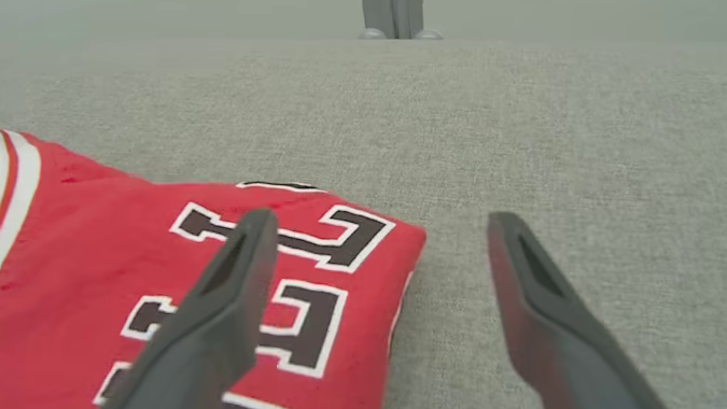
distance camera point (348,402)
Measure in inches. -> ~5.3 inches.
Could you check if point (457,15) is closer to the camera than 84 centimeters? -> Yes.
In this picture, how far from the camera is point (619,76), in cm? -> ~29.0 centimeters.
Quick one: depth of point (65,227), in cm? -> ~18.4 centimeters.
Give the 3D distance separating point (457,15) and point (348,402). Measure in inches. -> ~22.4 inches.
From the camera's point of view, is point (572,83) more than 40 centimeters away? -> No.
